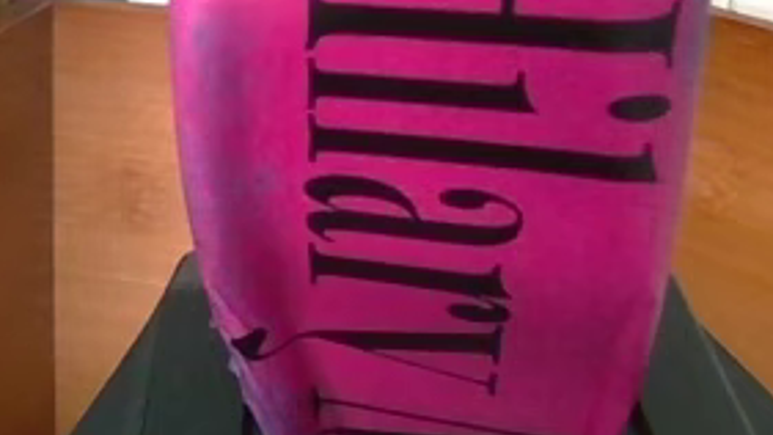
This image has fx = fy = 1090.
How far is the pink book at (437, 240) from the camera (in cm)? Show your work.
Physical size ≈ 2.7 cm
Edge pixels: (197, 237), (672, 244)
Size in the image = √((672 − 197)² + (244 − 237)²) = 475 px
Depth = focal length × physical size ÷ size in the image = 1090 × 2.7 ÷ 475 = 6.2 cm
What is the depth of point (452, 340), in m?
0.062
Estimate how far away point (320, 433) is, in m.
0.066
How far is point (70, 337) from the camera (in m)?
0.297
